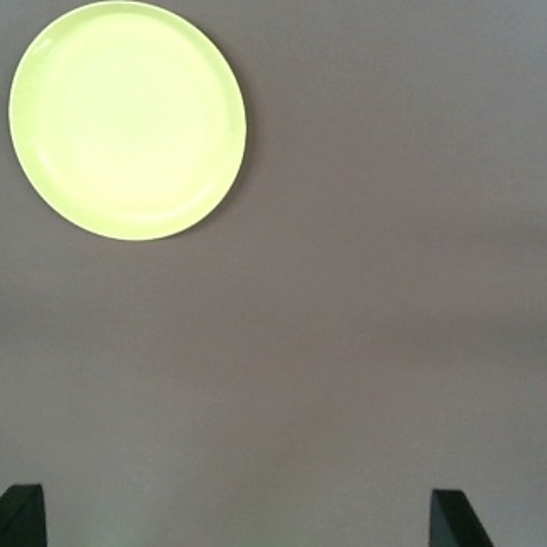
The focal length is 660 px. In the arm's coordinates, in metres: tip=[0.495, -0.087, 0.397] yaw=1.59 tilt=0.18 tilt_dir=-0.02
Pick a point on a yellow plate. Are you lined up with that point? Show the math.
Yellow plate: pixel (127, 117)
Where the gripper would land: (272, 198)
Error right in the picture ≈ -0.115 m
Error up in the picture ≈ 0.069 m
Picture right, in the arm's axes = (cos(yaw), sin(yaw)) = (cos(1.59), sin(1.59)) = (-0.019, 1.000)
Picture up, in the arm's axes = (-sin(yaw), cos(yaw)) = (-1.000, -0.019)
Move = error right * picture right + error up * picture up = -0.115 * (-0.019, 1.000) + 0.069 * (-1.000, -0.019) = (-0.067, -0.116) m
Target = tip + move = (0.495, -0.087) + (-0.067, -0.116) = (0.428, -0.203) m
Length of the move = sqrt((-0.067)^2 + (-0.116)^2) = 0.134 m
Lined up (within 0.02 m)? 0.134 >= 0.02, so no
